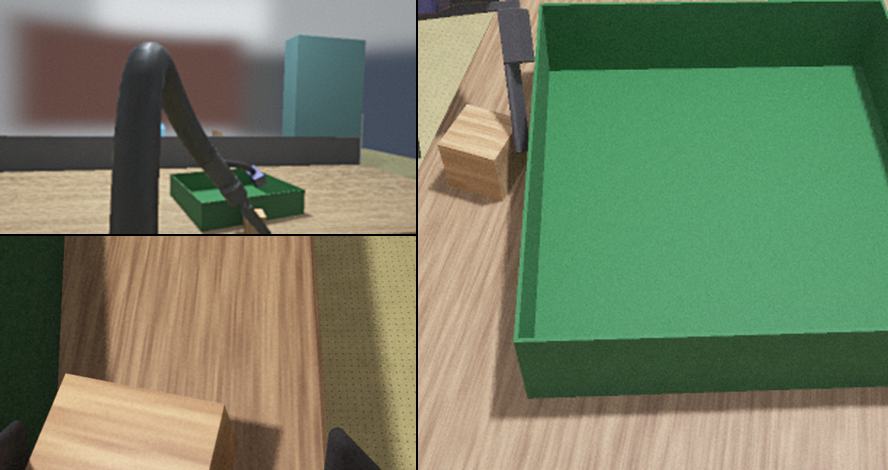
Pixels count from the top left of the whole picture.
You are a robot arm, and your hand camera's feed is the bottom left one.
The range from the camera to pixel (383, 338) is 78.5cm.
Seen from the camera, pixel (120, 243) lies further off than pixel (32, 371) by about 4.9cm.
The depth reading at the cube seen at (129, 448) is 9.0cm.
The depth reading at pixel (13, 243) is 14.1cm.
